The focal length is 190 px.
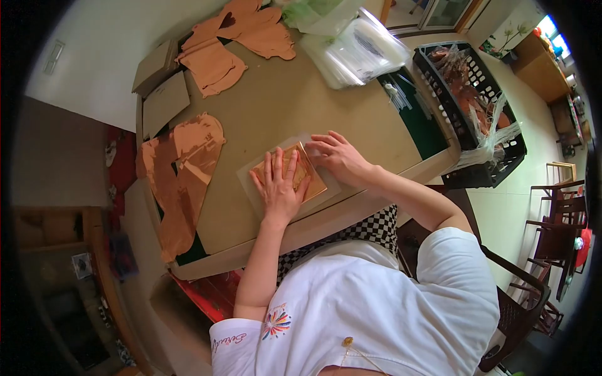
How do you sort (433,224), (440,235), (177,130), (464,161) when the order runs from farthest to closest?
(177,130) > (464,161) > (433,224) > (440,235)

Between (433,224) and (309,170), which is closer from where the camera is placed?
(433,224)

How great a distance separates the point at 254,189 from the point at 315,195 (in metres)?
0.140

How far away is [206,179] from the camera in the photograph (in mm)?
442

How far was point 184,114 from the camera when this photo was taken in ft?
1.500

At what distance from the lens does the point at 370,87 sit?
1.371ft

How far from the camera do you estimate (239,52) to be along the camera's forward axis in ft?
1.489

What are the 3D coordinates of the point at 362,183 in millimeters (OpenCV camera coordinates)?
(111, -6, 368)

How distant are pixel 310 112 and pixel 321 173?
146 mm

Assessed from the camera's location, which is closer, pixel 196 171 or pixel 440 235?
pixel 440 235

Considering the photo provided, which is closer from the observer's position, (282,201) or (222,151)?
(282,201)

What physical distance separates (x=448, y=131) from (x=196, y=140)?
26.74 inches

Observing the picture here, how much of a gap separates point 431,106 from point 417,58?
0.168 meters

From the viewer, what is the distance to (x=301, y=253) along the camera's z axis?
59.9 cm

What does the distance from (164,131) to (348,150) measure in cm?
54.3

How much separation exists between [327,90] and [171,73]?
0.538 metres

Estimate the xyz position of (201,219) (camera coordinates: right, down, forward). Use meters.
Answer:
(-0.267, 0.085, 0.438)

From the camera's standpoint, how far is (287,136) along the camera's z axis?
43.1cm

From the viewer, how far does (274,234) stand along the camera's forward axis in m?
0.370

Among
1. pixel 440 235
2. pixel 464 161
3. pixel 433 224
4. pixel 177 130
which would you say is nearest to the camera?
pixel 440 235

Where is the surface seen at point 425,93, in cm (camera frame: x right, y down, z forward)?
(32.7, -25.5, 41.0)

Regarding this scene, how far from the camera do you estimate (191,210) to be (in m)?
0.449

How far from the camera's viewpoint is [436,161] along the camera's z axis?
393 millimetres
